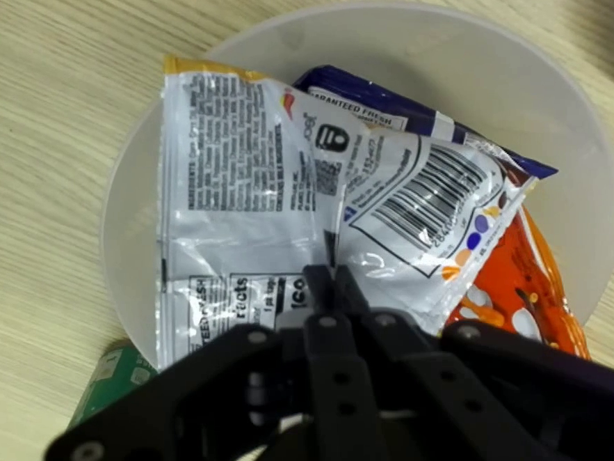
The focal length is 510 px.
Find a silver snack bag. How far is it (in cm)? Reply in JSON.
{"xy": [238, 241], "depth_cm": 16.1}
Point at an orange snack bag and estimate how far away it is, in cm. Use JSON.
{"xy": [524, 285], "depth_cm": 19.8}
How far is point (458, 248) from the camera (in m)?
0.164
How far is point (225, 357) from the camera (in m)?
0.111
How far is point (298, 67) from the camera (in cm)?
20.9
